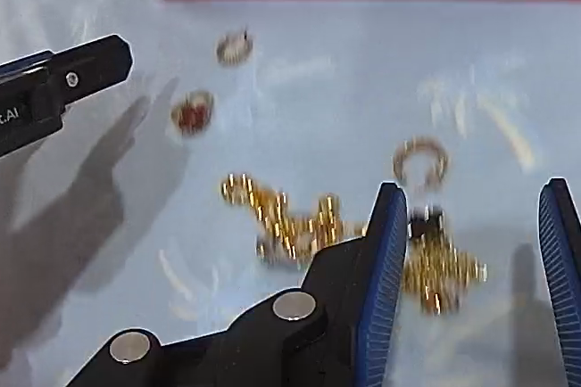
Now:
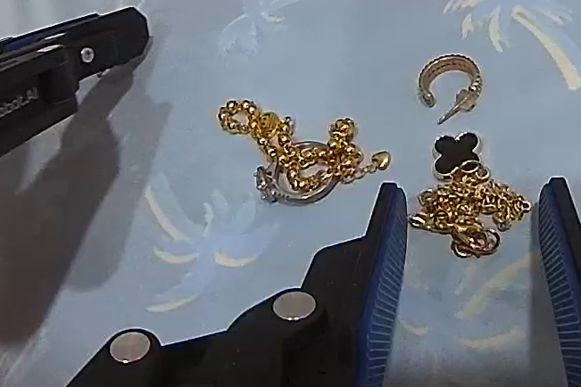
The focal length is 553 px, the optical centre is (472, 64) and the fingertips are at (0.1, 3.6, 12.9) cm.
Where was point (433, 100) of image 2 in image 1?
[405, 178]
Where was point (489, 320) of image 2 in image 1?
[455, 369]
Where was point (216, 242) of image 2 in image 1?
[222, 300]
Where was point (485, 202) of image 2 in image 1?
[449, 268]
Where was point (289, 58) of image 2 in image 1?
[282, 137]
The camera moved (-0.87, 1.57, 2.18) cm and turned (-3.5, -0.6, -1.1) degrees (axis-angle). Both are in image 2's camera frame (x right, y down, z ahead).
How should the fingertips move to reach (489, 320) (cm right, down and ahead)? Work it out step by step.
In image 1: (455, 369)
Lens distortion: too large to triangulate
Estimated depth ≈ 11.3 cm
Right of the camera ≈ 0.4 cm
Down from the camera ≈ 5.7 cm
From the fingertips = (right, down, depth) - fingertips = (0.4, 5.7, 11.3) - (0.1, 3.6, 12.9) = (0.3, 2.1, -1.6) cm
Between the fingers? maybe
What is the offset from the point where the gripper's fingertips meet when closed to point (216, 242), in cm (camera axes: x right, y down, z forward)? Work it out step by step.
In image 1: (222, 300)
Lens distortion: too large to triangulate
Estimated depth ≈ 13.4 cm
Right of the camera ≈ -7.0 cm
Down from the camera ≈ 4.9 cm
From the fingertips = (right, down, depth) - fingertips = (-7.0, 4.9, 13.4) - (0.1, 3.6, 12.9) = (-7.1, 1.3, 0.5) cm
Between the fingers? no
